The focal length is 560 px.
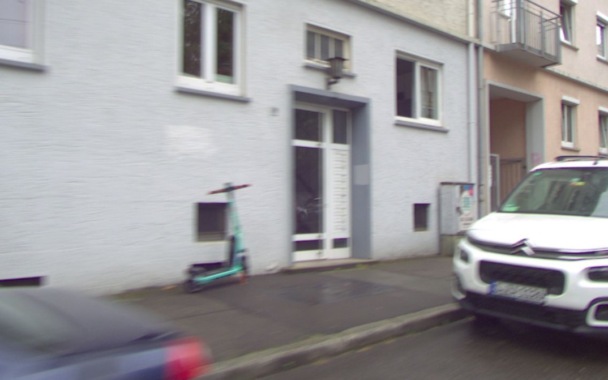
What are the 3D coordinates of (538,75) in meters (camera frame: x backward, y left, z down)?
(-14.14, -5.75, -2.72)

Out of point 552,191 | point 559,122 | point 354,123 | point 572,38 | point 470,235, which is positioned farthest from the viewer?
point 572,38

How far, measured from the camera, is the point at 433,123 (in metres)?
10.9

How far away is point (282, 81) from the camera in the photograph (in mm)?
8267

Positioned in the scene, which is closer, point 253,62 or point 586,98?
point 253,62

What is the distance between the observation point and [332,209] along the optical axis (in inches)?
369

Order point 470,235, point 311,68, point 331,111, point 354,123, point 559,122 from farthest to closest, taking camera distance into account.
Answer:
1. point 559,122
2. point 331,111
3. point 354,123
4. point 311,68
5. point 470,235

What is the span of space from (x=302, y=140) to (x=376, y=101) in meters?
1.87

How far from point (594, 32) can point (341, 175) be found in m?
11.4

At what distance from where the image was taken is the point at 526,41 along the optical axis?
45.9 feet

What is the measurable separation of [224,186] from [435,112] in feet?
19.2

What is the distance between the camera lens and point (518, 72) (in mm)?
13445

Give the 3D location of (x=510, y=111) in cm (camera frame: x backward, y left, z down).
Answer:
(-1498, -537, -197)

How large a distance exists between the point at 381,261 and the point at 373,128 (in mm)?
2169

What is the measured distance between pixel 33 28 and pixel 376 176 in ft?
19.3

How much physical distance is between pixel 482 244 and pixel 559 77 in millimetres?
11045

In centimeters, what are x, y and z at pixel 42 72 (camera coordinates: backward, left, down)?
(-584, 282, -121)

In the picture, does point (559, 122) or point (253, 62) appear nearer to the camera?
point (253, 62)

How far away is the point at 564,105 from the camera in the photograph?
52.0 feet

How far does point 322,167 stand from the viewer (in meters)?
8.87

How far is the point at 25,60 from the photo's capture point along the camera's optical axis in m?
5.81

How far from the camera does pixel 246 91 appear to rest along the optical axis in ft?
25.6
